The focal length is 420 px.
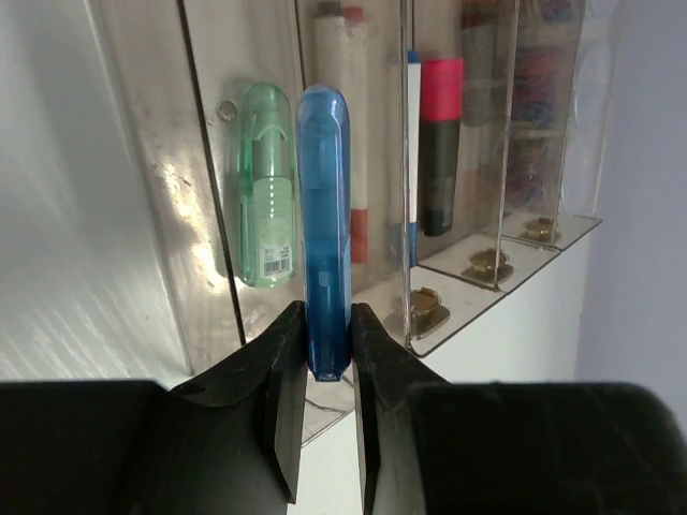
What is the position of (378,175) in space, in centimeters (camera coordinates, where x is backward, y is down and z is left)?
(-22.7, -4.7, -1.7)

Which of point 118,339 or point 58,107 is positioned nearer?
point 58,107

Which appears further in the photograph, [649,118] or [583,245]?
[583,245]

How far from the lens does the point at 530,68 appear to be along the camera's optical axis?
0.269 meters

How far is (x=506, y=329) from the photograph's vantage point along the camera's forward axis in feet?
1.364

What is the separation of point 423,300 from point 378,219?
5.3 cm

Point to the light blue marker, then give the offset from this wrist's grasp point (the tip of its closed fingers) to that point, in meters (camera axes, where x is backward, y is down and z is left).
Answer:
(323,230), offset (0.034, -0.025, 0.000)

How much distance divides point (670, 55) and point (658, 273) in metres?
0.262

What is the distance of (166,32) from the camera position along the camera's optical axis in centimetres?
14.1

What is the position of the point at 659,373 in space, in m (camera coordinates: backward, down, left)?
(-0.605, 0.161, -0.456)

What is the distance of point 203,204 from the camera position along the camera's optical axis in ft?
0.542

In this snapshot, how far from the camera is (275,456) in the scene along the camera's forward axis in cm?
7.3

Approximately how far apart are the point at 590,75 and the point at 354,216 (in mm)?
194

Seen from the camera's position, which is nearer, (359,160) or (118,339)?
(118,339)

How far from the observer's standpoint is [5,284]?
0.128m

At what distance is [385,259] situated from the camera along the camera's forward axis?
0.247 meters

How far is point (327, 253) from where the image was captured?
0.386ft

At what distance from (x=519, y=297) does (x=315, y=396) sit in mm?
317
